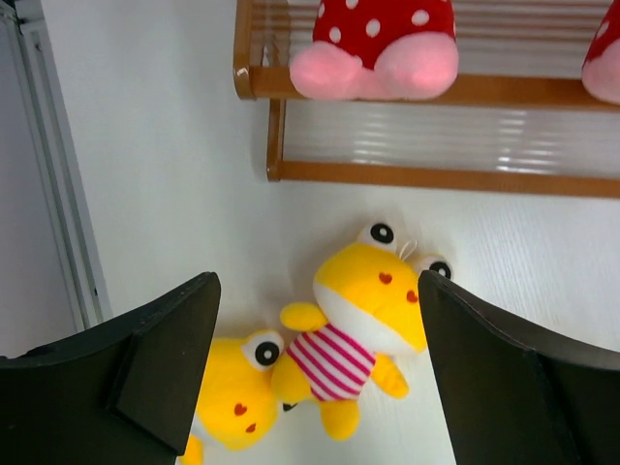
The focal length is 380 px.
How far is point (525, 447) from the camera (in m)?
0.074
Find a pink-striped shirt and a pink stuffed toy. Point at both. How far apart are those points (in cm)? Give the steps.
Pink-striped shirt: pixel (334, 362), depth ≈ 34.5 cm
Pink stuffed toy: pixel (378, 48), depth ≈ 19.9 cm
Difference in the image plane ≈ 21.6 cm
Depth difference = 34.5 - 19.9 = 14.6 cm
Straight-line distance = sqrt(difference in the image plane^2 + depth difference^2) = sqrt(21.6^2 + 14.6^2) = 26.1 cm
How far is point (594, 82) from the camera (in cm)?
22.2
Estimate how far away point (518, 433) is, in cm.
7.4
